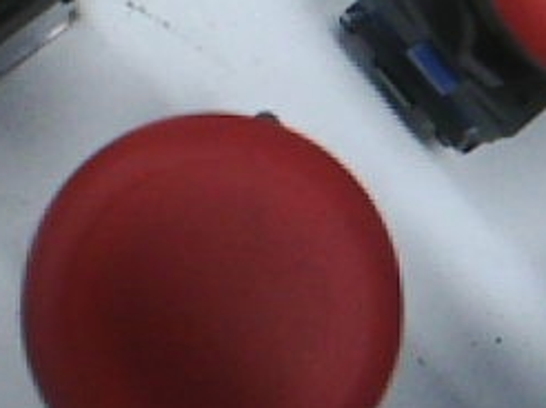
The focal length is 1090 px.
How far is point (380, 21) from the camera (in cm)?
16.2
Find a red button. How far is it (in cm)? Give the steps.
Pixel: (211, 293)
Opposite edges: (23, 308), (400, 308)
Apparent span = 400 − 23 = 377 px
Real span ≈ 3.8 cm
Depth = focal length × real span ÷ apparent span = 1090 × 3.8 ÷ 377 = 11.0 cm
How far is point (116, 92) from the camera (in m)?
0.182
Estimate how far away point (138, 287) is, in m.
0.107
